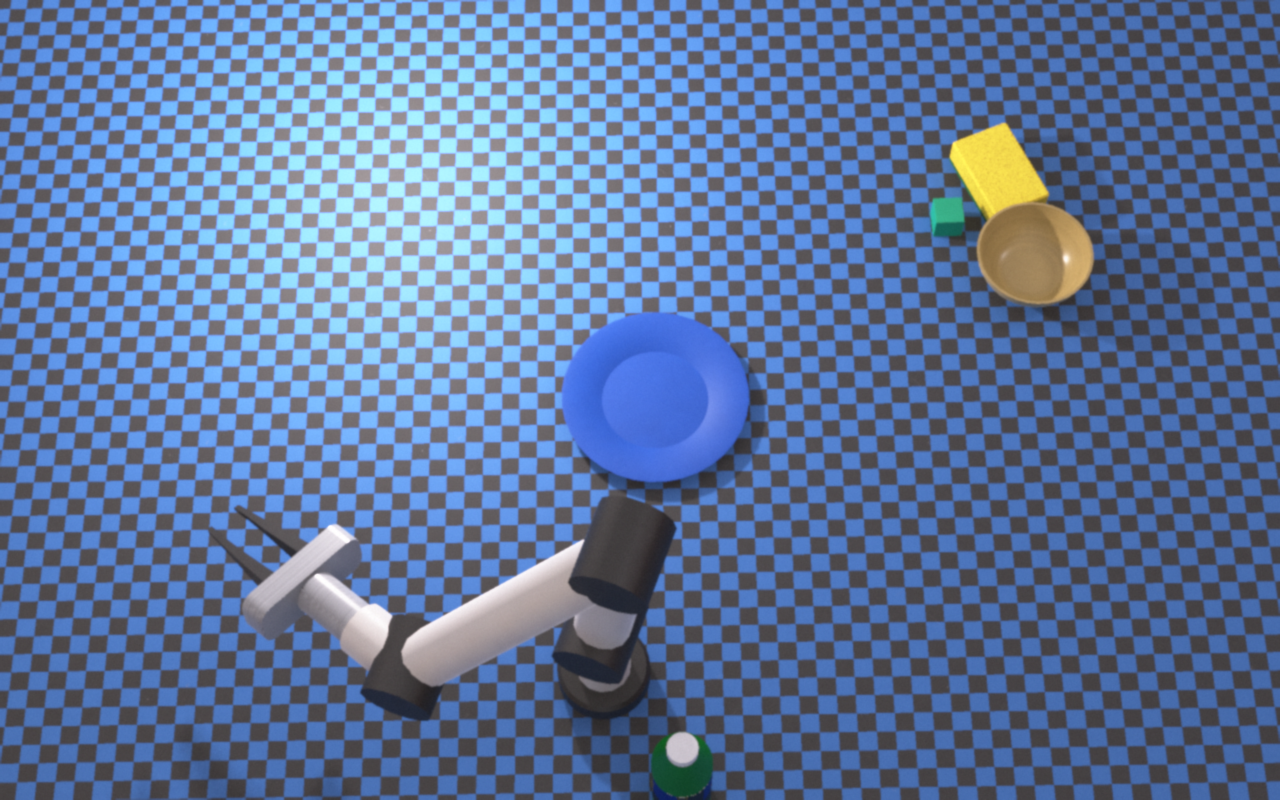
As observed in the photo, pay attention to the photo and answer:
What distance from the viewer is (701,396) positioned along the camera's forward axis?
7.596 feet

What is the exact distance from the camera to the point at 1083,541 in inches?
88.25

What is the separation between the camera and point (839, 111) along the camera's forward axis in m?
2.476

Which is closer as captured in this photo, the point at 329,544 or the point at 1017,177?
the point at 329,544

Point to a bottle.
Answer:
[681,768]

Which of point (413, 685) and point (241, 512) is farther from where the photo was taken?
point (241, 512)

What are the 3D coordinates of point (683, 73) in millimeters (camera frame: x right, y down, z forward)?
(52, -390, 2501)

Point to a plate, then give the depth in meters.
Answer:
(655, 397), 2.315 meters

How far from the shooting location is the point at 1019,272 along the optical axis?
237.7 centimetres

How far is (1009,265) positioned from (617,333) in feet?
1.491

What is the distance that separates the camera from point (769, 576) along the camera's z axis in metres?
2.229

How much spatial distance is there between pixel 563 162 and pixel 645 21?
0.221m

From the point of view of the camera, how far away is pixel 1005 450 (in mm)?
2288

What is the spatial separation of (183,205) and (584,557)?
86.5cm

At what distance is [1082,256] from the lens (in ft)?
7.719

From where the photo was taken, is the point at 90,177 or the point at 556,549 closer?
the point at 556,549

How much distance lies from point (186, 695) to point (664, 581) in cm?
51.4

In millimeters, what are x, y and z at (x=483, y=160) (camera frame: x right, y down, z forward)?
(-184, -281, 2453)

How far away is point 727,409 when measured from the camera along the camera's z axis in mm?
2300
